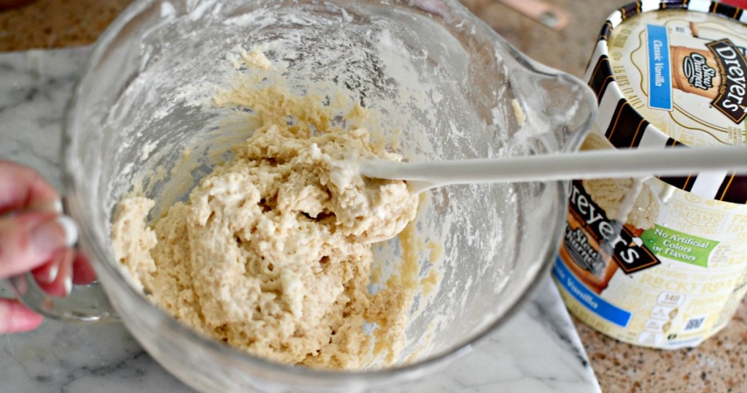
(1) Depth of the lumpy dough in bowl from the viewer?
A) 0.48 m B) 0.28 m C) 0.82 m
Solution: A
(2) What is the depth value of the spot at pixel x=284, y=48?
A) 0.52 m B) 0.75 m
Solution: A
(3) Please tell me the depth of the spot at pixel x=182, y=67 as seen from the camera.
A) 0.49 m B) 0.11 m C) 0.18 m D) 0.30 m
Solution: A
(4) Please report the distance between the lens and the spot at pixel x=609, y=198.
A) 0.23 m B) 0.11 m C) 0.49 m
Solution: C
(5) What's the depth to the spot at pixel x=706, y=272?
A) 2.01 m B) 0.79 m C) 0.49 m D) 1.26 m
Solution: C
(6) distance the lumpy dough in bowl at x=278, y=238 and the spot at pixel x=182, y=67
A) 0.06 m B) 0.10 m C) 0.04 m
Solution: B
